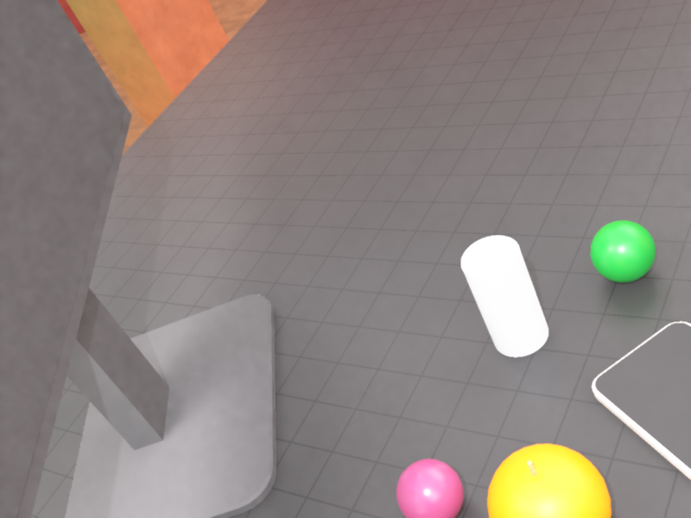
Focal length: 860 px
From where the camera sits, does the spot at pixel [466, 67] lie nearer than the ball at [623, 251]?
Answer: No
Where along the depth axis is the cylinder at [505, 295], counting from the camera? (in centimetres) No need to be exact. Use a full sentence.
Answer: From the viewpoint of this photo, the cylinder at [505, 295] is 55 cm away.
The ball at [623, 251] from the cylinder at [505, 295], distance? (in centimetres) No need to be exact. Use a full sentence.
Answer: The distance from the ball at [623, 251] to the cylinder at [505, 295] is 9 cm.
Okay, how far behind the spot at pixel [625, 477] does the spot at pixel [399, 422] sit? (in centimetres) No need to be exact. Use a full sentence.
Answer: Compared with the spot at pixel [625, 477], the spot at pixel [399, 422] is farther from the lens by 10 cm.
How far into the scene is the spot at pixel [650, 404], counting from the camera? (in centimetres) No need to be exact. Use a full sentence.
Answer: The spot at pixel [650, 404] sits 51 cm from the camera.
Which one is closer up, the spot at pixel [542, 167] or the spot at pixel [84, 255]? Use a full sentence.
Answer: Of the spot at pixel [542, 167] and the spot at pixel [84, 255], the camera is closer to the spot at pixel [84, 255].
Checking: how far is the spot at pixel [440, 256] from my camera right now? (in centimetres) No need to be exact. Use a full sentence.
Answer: Looking through the camera, the spot at pixel [440, 256] is about 70 cm away.
